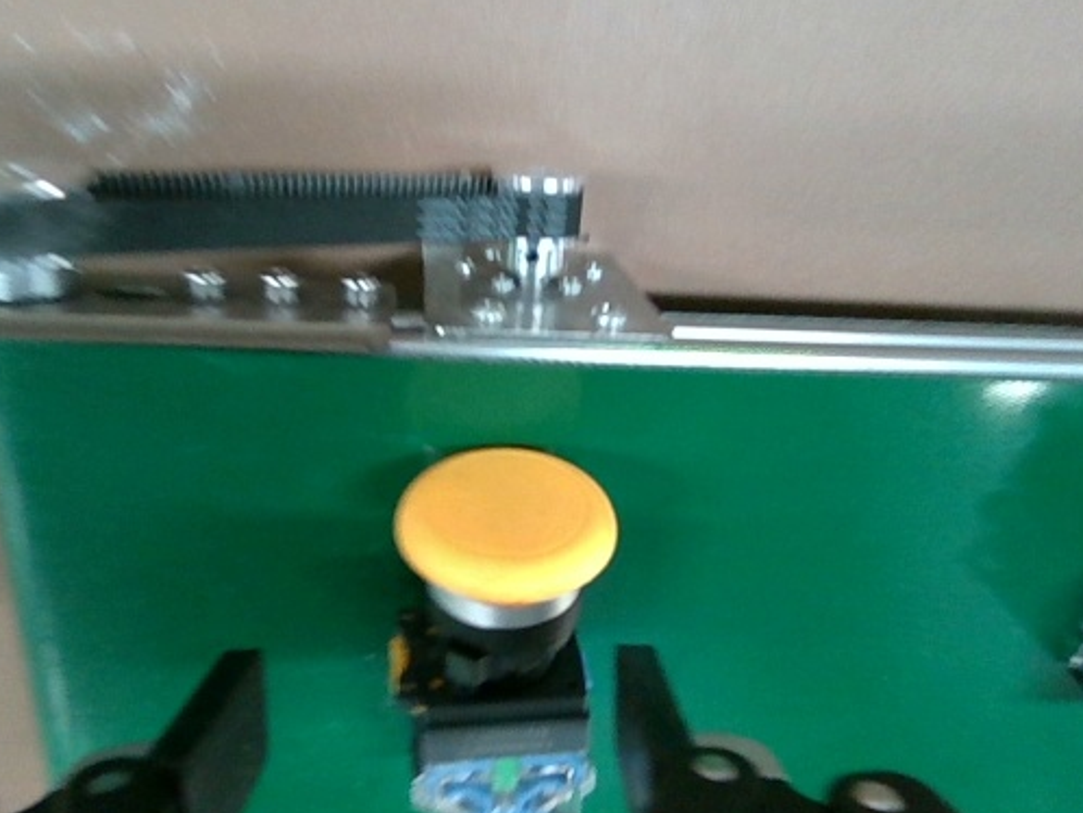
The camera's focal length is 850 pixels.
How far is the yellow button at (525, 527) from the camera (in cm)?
15.8
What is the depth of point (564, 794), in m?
0.170
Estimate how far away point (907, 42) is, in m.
0.211
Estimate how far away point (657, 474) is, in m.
0.174
